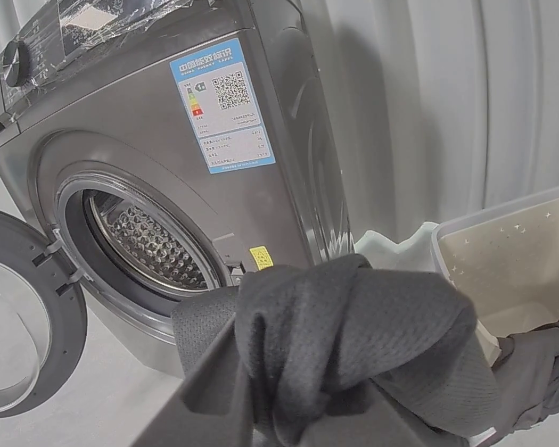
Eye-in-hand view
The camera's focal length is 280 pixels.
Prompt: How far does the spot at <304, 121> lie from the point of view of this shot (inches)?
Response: about 12.8in

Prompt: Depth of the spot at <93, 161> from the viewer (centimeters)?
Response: about 31.5cm

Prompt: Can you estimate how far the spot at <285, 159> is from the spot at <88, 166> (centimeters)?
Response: about 27.9cm

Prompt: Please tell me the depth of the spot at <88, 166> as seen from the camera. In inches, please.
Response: about 12.8in

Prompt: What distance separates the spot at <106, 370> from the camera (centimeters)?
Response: about 80.6cm

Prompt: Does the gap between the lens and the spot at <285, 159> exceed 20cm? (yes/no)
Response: yes

